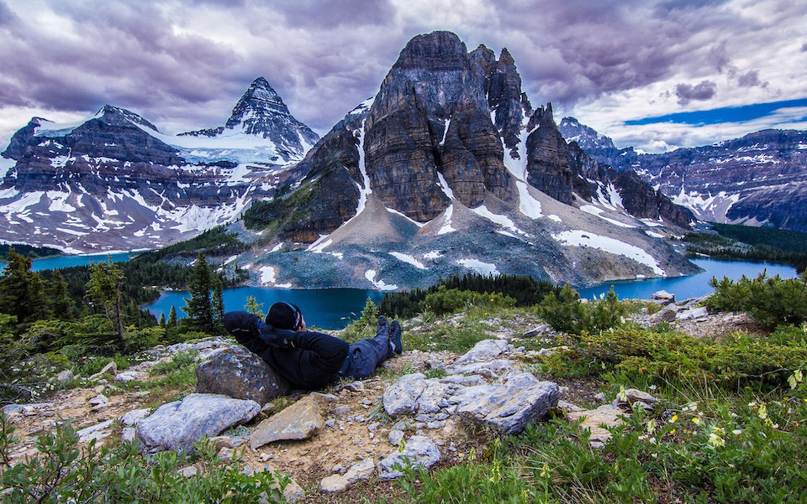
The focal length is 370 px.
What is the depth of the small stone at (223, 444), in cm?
392.0
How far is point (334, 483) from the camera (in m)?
3.244
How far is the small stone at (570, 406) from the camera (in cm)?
407.8
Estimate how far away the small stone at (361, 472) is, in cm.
339.5
